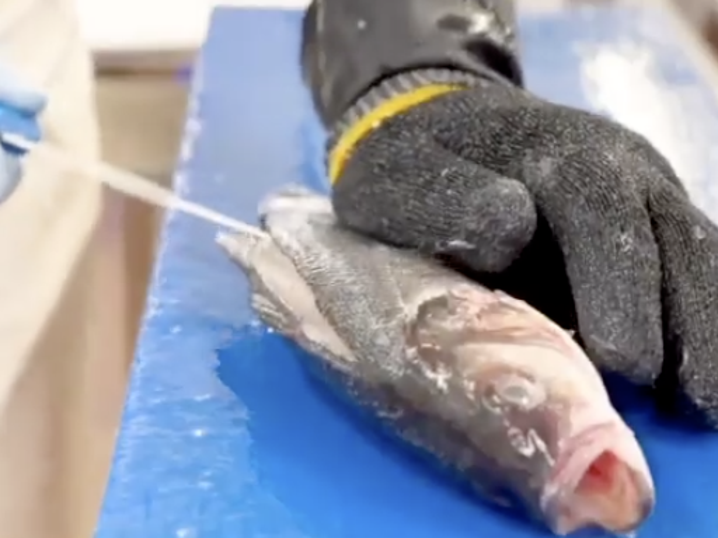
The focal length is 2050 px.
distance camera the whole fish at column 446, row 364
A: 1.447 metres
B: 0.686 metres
B
